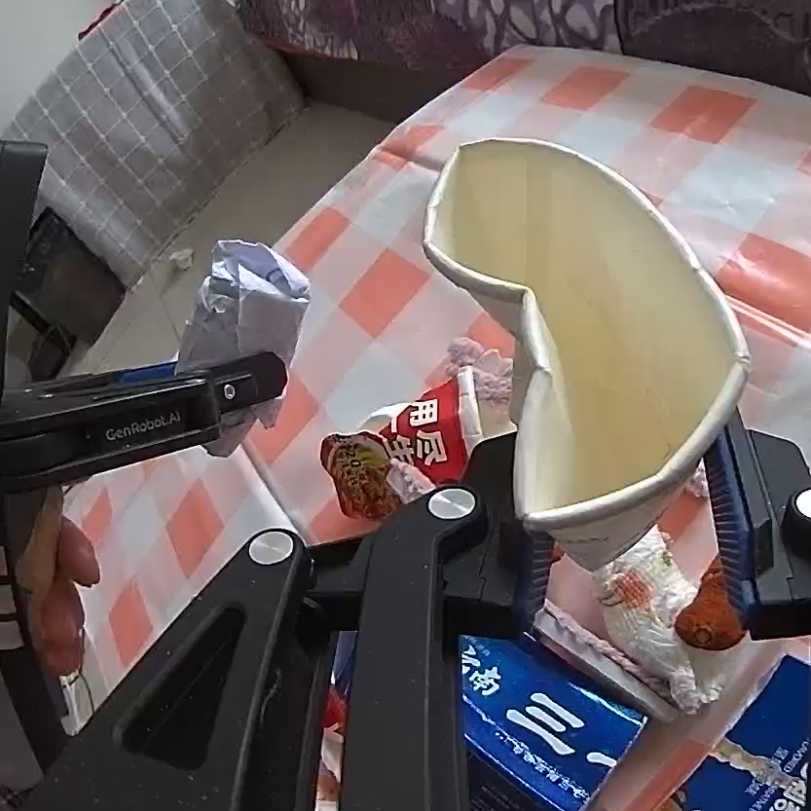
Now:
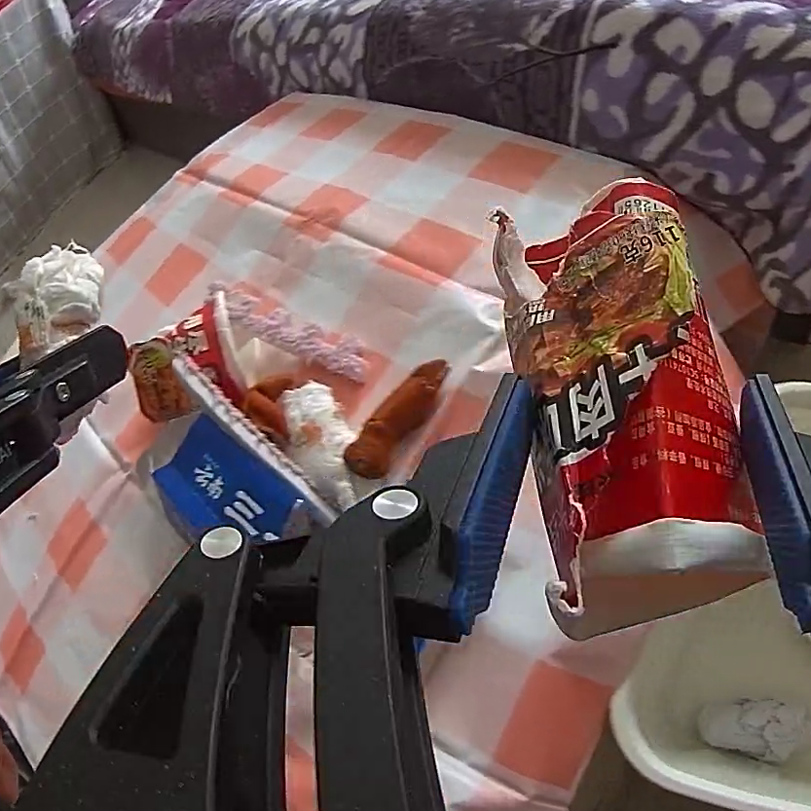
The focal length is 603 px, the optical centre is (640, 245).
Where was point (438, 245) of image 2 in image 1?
[781, 278]
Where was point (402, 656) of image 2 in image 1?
on the gripper
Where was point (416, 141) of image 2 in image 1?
[710, 116]
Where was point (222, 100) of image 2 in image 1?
[422, 55]
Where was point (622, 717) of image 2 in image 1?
out of view
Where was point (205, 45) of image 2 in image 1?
out of view
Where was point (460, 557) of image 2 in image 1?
on the gripper
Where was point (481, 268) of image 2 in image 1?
out of view
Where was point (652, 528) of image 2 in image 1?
out of view
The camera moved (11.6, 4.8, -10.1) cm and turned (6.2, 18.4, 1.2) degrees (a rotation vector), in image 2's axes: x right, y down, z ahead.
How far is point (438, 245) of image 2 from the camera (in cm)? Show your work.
In image 1: (781, 278)
Lens distortion: too large to triangulate
Estimated depth ≈ 40.3 cm
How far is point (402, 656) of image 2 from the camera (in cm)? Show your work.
In image 1: it moves with the camera, so can't triangulate
Estimated depth ≈ 5.1 cm
